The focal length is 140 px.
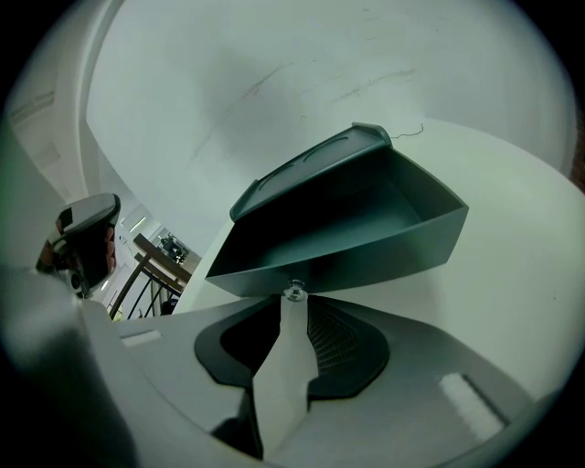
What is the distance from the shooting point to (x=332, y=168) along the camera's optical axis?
149 millimetres

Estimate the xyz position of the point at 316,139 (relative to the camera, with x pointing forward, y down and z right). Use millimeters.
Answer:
(349, -263, 66)

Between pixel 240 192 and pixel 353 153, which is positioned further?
pixel 240 192

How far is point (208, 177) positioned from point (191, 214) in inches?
10.97

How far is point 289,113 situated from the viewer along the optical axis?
1.014ft

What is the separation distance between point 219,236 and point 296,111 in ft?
1.550

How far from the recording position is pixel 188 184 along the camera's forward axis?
0.499 m

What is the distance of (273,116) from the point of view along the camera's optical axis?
0.318 metres

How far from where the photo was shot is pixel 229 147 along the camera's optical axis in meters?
0.389

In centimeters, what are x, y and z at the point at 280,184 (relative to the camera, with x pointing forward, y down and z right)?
(19.9, -7.1, -2.0)

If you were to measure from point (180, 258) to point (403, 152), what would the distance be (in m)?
5.954

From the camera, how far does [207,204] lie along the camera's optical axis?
0.563 metres

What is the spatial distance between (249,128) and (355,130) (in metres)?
0.311

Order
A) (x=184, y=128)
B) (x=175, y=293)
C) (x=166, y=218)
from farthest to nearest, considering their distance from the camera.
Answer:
1. (x=175, y=293)
2. (x=166, y=218)
3. (x=184, y=128)

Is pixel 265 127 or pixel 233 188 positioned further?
pixel 233 188

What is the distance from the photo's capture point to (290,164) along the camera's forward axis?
0.255 metres

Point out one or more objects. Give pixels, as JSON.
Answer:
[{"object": "drawer", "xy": [366, 257]}, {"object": "small shiny knob", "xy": [292, 292]}]

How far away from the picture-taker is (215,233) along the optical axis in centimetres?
69.6
